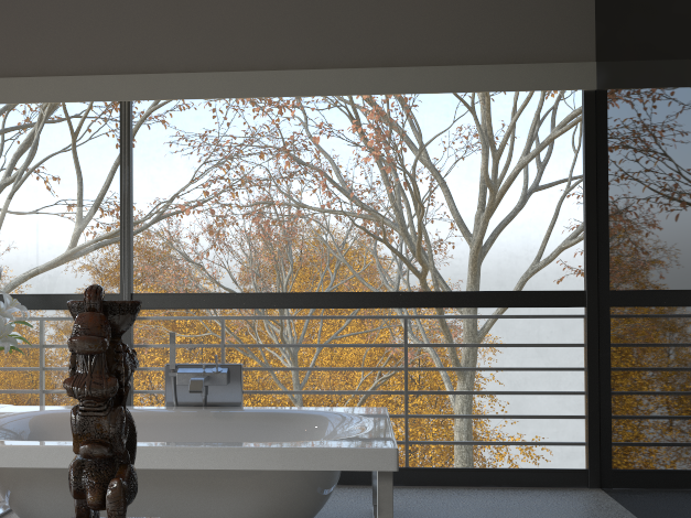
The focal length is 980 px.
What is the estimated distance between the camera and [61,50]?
18.2 ft

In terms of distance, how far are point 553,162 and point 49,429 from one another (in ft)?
14.8

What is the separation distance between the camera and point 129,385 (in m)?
1.22

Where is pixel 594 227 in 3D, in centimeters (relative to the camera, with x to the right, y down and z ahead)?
(136, -17, 548)

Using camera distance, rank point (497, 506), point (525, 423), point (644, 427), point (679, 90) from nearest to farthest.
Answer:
1. point (679, 90)
2. point (644, 427)
3. point (497, 506)
4. point (525, 423)

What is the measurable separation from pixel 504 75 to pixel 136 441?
4.59 m

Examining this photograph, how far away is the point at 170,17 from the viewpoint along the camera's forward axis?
5541 mm

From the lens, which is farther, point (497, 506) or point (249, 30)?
point (249, 30)

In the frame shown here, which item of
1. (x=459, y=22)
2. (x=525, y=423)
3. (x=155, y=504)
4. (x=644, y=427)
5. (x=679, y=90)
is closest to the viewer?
(x=155, y=504)

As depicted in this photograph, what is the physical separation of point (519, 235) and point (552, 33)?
2.22m

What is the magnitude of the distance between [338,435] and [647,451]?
1.41m

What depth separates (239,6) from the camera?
5.54 m

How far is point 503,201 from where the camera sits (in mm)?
7489

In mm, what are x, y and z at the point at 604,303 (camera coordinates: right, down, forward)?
(1374, 239, 5328)

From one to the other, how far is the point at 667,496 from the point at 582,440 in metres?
2.99

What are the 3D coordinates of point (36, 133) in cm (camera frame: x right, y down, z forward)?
(-561, -228, 1745)

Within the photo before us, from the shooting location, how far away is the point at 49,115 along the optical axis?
60.9ft

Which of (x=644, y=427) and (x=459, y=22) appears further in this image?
(x=459, y=22)

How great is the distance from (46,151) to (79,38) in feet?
7.66

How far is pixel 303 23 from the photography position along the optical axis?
553 cm

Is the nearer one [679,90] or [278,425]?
[679,90]

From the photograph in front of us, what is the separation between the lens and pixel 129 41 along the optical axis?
554 cm

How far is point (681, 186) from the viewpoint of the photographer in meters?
4.08
